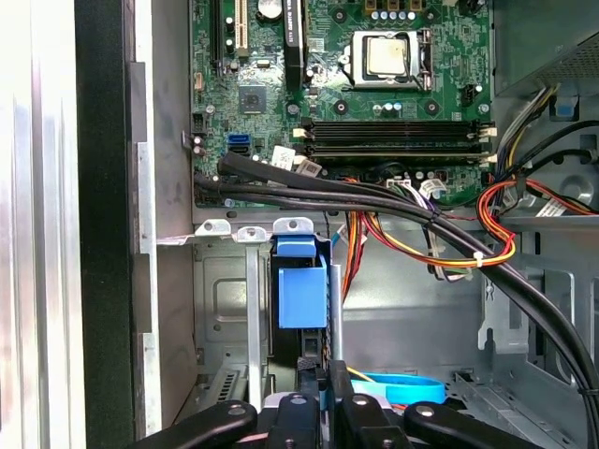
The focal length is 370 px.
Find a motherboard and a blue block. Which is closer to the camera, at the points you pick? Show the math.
Motherboard: at (358, 86), depth ≈ 29.6 cm
Blue block: at (302, 285), depth ≈ 15.9 cm
Compare the depths: 15.9 < 29.6
Closer to the camera: blue block
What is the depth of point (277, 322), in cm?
16.2
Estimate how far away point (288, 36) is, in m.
0.232
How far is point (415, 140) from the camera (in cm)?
29.5
